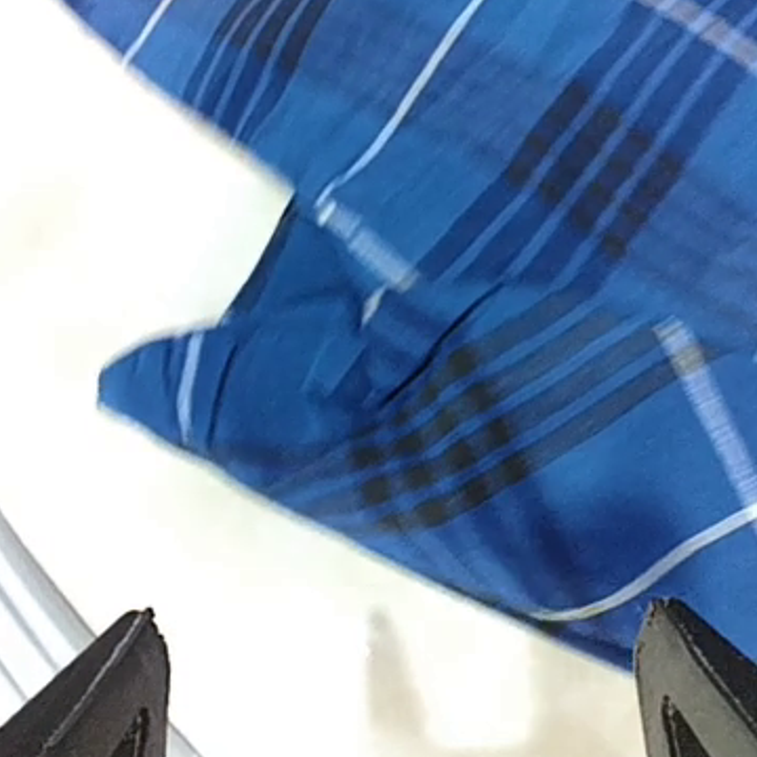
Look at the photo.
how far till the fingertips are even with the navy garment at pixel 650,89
4.7 in.
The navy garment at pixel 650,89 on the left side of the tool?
no
